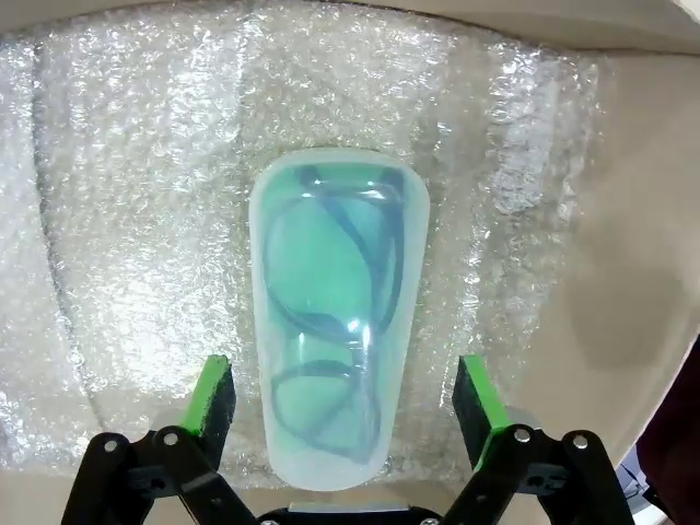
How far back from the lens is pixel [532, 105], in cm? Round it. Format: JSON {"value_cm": 14}
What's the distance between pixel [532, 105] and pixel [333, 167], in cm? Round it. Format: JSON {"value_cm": 9}
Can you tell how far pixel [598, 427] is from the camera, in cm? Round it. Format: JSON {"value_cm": 12}
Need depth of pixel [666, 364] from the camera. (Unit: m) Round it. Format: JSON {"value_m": 0.10}
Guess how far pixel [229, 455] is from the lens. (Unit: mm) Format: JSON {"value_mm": 198}
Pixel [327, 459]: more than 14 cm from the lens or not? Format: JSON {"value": true}
